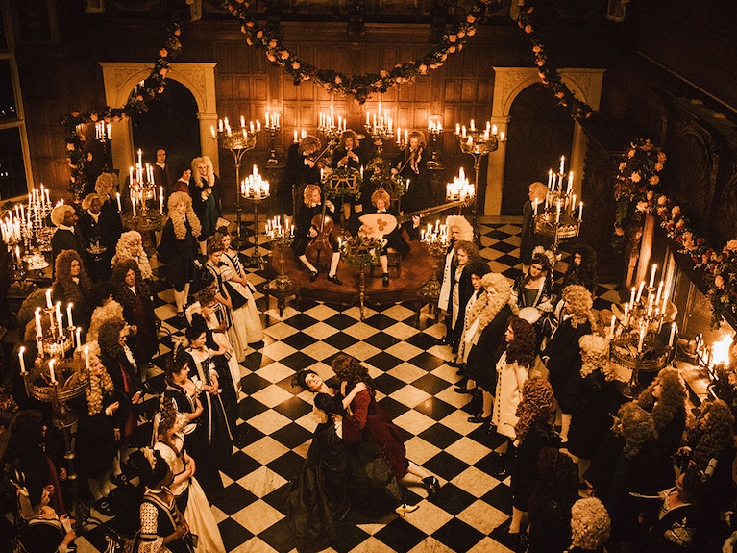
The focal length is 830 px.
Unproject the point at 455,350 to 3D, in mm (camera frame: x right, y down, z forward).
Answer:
(1156, 979, 11013)

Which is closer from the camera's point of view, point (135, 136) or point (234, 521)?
point (234, 521)

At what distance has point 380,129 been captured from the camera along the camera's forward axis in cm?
1453

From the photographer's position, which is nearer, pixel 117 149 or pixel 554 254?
pixel 554 254

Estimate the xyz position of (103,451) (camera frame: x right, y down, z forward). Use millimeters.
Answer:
(-2615, 1725, 8152)

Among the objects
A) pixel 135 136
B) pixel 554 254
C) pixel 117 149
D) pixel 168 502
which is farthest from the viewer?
pixel 135 136

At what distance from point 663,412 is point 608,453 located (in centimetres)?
68

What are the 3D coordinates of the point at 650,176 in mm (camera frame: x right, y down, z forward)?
(3702, -1314, 10993)

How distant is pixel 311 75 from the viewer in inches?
544

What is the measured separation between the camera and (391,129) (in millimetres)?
15025

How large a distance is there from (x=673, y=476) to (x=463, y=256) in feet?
11.8

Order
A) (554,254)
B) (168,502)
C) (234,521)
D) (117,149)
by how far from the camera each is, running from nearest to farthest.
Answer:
(168,502), (234,521), (554,254), (117,149)

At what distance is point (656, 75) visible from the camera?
11.8 m

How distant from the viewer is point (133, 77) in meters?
14.4

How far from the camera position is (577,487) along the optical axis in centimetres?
690

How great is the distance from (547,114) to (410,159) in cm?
317

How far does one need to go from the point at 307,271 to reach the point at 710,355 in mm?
6084

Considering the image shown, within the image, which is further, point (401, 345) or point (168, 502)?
point (401, 345)

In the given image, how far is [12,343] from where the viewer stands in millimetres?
10542

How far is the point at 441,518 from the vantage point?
830 centimetres

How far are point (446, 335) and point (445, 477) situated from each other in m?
2.90

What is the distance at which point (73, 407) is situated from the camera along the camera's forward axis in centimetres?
795

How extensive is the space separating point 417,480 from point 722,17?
21.0 ft
